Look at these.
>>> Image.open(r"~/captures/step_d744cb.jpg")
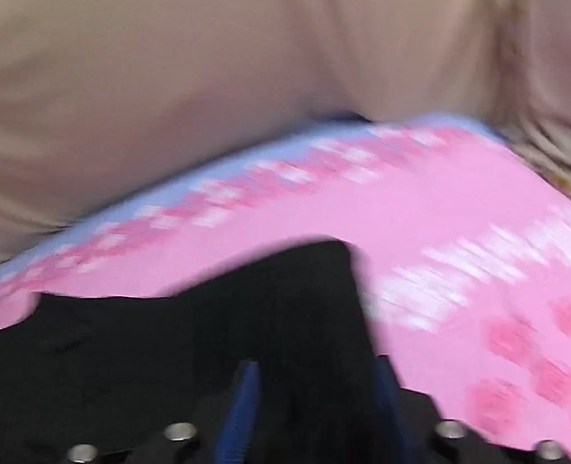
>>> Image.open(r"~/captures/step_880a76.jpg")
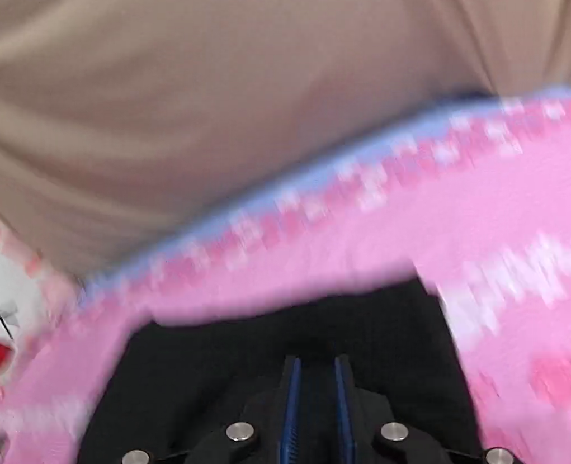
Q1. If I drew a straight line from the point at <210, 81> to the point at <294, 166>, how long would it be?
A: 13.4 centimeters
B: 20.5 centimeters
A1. B

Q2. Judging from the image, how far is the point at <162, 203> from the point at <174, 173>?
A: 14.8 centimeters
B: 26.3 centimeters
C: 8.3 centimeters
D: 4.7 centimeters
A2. C

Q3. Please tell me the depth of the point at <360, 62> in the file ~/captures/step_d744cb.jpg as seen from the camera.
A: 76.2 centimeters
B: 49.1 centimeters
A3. B

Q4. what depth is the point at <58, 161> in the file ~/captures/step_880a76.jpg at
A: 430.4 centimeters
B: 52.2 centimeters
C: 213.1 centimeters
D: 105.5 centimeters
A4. B

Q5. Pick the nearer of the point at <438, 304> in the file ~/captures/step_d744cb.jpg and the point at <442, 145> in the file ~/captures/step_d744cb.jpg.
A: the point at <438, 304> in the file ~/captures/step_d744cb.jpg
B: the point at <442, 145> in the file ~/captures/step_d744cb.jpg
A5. A

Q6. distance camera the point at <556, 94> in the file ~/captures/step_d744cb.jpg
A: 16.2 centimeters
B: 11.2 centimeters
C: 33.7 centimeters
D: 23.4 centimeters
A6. C

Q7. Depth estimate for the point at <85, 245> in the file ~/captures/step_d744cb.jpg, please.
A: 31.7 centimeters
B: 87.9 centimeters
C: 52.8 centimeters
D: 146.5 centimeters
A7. C

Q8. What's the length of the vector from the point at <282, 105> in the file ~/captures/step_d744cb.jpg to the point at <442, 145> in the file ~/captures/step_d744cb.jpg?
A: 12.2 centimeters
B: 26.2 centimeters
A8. B

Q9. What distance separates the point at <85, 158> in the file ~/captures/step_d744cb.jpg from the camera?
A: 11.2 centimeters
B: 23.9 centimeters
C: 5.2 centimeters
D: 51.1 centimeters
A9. D

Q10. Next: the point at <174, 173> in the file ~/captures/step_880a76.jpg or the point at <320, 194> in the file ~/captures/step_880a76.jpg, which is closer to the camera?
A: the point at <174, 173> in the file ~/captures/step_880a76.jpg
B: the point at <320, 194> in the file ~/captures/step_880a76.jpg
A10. B

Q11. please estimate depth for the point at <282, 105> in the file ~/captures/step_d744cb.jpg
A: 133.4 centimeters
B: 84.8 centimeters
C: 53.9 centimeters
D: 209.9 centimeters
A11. C

